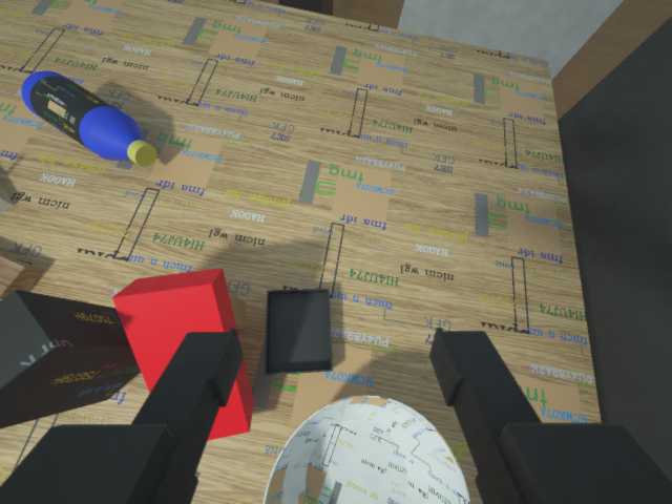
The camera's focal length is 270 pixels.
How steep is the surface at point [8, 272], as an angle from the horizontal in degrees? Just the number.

0

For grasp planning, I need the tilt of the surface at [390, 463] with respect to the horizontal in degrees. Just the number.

0

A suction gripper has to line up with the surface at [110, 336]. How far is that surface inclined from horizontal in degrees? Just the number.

90

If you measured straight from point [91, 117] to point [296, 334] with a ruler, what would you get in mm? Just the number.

362

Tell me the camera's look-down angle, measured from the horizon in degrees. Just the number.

70

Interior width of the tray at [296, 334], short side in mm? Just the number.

70

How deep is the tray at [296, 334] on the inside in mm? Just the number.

18

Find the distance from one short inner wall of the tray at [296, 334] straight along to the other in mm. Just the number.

89

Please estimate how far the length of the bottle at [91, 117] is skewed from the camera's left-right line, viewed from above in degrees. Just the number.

32

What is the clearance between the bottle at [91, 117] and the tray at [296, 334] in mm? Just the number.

237

